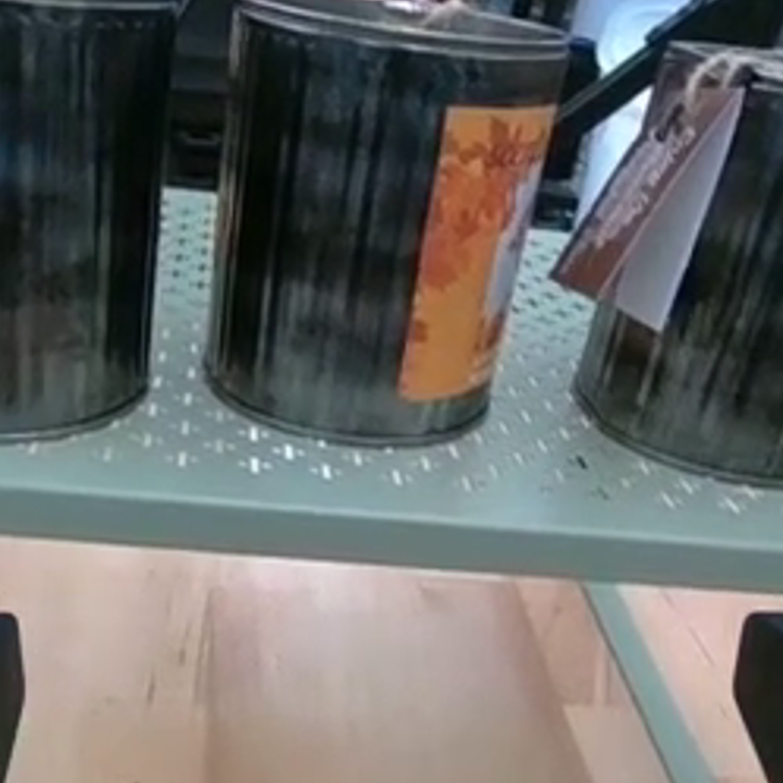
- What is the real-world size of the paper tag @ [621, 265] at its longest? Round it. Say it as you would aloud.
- five centimetres
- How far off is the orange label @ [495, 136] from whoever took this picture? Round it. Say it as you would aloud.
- twenty-one centimetres
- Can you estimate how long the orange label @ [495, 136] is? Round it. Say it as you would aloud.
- seven centimetres
